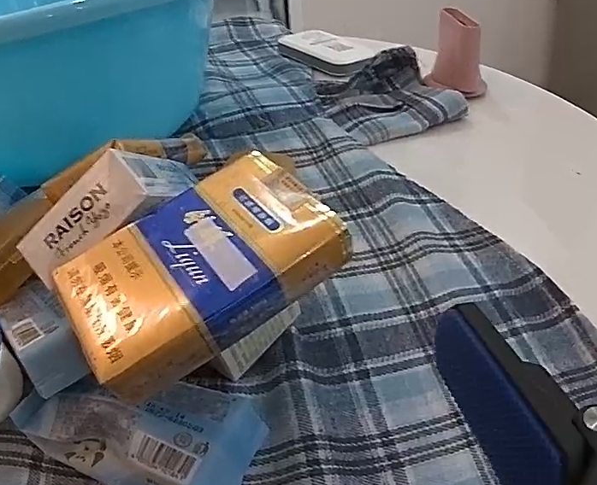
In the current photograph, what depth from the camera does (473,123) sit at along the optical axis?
1.227 ft

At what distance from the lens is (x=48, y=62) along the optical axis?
23.3cm

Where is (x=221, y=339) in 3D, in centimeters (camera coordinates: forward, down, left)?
(15.1, 2.9, 2.2)

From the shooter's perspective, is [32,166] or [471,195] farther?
[471,195]

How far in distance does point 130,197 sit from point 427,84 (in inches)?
12.46

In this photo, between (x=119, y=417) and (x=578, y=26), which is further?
(x=578, y=26)

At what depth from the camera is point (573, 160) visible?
0.333 metres

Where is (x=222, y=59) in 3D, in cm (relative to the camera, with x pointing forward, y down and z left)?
(48.7, -17.9, 7.2)

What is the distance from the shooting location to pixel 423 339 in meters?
0.221

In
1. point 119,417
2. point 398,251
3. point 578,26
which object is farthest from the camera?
point 578,26

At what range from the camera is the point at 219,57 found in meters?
0.493

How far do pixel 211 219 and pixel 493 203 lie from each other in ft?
0.644

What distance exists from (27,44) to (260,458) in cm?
21.5

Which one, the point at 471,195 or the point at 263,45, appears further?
the point at 263,45

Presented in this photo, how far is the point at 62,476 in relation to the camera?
0.168 meters

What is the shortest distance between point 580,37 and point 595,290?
1671 millimetres

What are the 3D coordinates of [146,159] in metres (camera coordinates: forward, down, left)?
(0.201, -0.033, 0.060)

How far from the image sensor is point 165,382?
0.149 metres

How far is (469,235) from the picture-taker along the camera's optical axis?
272 mm

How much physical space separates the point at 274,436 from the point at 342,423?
0.026 metres

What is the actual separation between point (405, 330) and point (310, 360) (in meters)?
0.045

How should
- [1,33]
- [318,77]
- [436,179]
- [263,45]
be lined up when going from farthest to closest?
[263,45]
[318,77]
[436,179]
[1,33]

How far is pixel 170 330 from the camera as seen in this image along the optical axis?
14.2 cm
